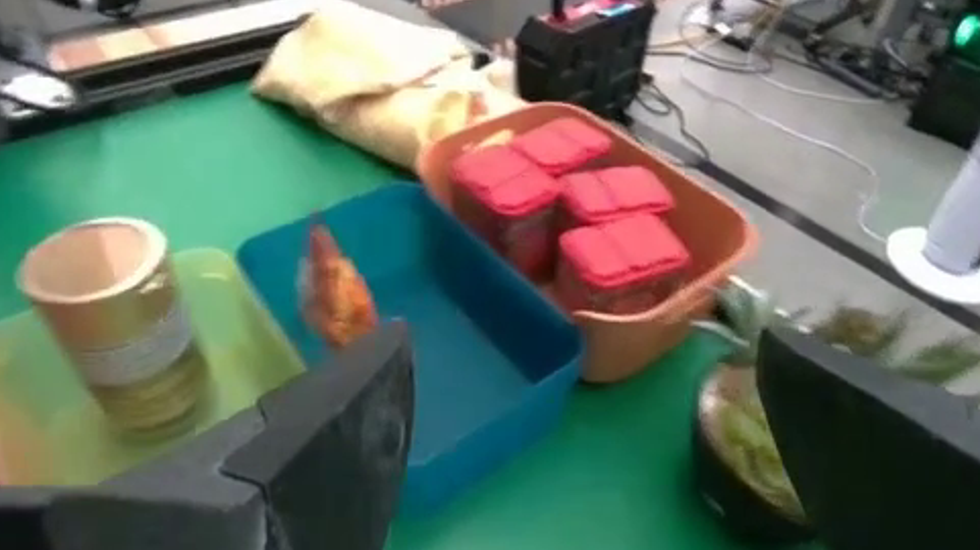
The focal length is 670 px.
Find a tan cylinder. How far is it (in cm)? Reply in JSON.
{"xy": [98, 284], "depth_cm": 30.4}
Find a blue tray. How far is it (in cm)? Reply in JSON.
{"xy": [496, 341], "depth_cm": 42.5}
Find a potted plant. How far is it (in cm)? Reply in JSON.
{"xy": [740, 477], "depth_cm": 30.5}
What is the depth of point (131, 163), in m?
0.55
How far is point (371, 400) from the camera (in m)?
0.09
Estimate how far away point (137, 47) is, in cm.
67.6
